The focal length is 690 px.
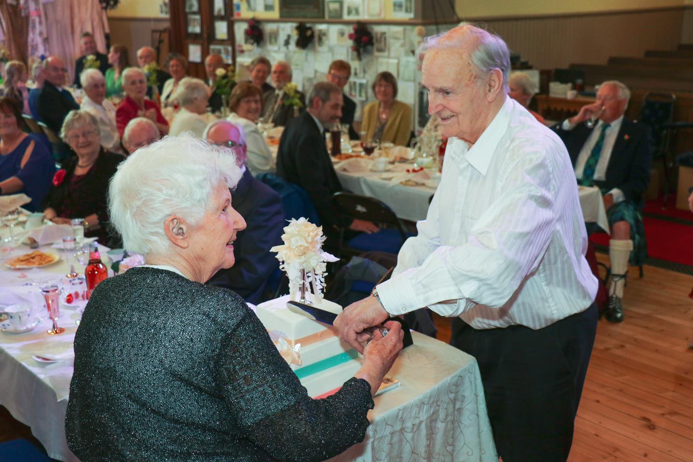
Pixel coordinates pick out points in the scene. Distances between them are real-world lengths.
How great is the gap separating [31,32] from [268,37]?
3427 mm

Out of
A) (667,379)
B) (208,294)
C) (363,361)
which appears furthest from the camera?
(667,379)

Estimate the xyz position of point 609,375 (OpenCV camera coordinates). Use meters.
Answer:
(1.36, 0.75, 3.59)

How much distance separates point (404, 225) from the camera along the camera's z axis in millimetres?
5012

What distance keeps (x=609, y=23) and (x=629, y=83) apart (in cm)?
159

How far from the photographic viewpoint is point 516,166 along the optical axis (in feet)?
5.57

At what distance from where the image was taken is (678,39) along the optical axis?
11.1 meters

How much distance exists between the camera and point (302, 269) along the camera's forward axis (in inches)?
80.6

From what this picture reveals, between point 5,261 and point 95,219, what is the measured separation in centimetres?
93

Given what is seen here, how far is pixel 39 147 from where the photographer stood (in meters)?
4.84

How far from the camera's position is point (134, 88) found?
6684 millimetres

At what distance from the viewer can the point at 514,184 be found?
1667mm

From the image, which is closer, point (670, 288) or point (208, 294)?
point (208, 294)

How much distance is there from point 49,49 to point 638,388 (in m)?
9.97

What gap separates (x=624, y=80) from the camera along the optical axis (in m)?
8.77

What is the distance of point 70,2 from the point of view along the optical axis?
10828 millimetres

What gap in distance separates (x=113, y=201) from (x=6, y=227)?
2532mm

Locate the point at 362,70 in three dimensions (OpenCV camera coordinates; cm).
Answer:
(20, -203, 878)

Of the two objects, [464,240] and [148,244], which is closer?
[148,244]

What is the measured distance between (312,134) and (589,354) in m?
2.91

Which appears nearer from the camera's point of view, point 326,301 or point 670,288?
point 326,301

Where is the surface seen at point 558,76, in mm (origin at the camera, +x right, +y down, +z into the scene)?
(2616, -1899, 8531)

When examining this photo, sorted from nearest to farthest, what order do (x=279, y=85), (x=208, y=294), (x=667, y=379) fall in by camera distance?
1. (x=208, y=294)
2. (x=667, y=379)
3. (x=279, y=85)
